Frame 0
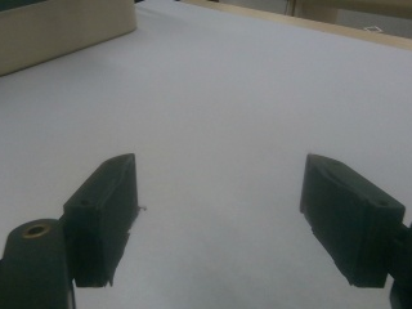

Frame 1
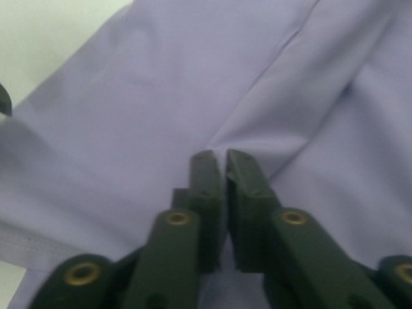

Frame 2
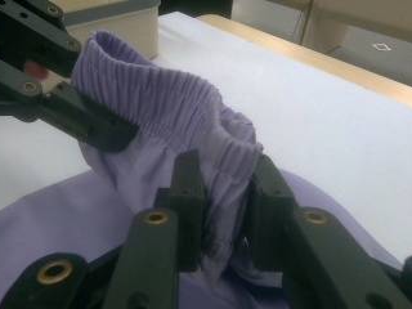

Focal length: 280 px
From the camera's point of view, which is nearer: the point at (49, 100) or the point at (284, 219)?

The point at (284, 219).

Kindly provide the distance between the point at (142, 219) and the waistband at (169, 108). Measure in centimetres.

Around 5.9 centimeters.

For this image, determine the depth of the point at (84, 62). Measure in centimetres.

Around 11.7 centimeters.

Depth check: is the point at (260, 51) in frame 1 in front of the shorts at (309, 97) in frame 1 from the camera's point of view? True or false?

False.

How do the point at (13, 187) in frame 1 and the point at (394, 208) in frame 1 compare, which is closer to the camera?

The point at (394, 208) in frame 1.

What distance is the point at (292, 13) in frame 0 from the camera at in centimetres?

Around 169.9 centimeters.

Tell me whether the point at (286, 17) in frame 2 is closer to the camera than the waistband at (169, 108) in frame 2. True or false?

False.

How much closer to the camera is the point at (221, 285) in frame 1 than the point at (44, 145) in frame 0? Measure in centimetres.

15.9 centimeters.

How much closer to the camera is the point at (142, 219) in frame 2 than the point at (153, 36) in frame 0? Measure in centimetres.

37.6 centimeters.

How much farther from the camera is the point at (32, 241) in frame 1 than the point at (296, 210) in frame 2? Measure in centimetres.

5.0 centimeters.

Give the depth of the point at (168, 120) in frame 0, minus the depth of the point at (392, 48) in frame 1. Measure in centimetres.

14.3 centimeters.

